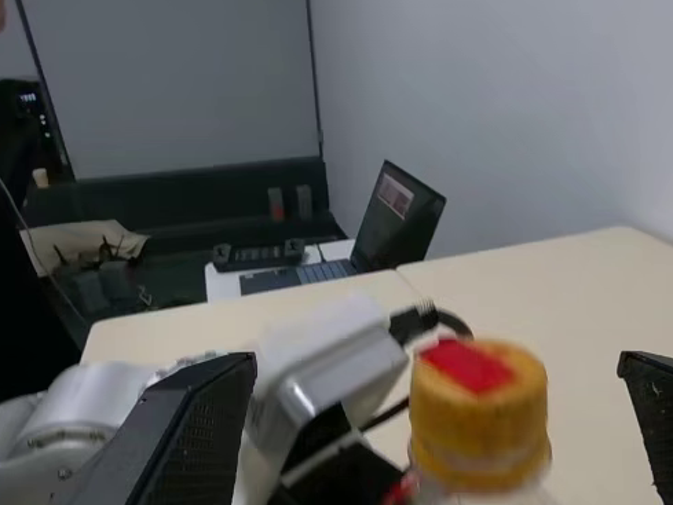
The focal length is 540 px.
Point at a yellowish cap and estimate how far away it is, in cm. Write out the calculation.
Location: (479, 439)
Edge pixels: (480, 340), (480, 490)
Span in pixels = 490 - 340 = 150 px
True span ≈ 2.8 cm
Depth = focal length × true span / span in pixels = 540 × 2.8 / 150 = 10.1 cm
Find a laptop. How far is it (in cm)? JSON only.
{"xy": [403, 213], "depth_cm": 91.6}
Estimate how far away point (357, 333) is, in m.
0.15
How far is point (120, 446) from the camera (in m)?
0.07
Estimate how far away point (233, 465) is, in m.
0.09
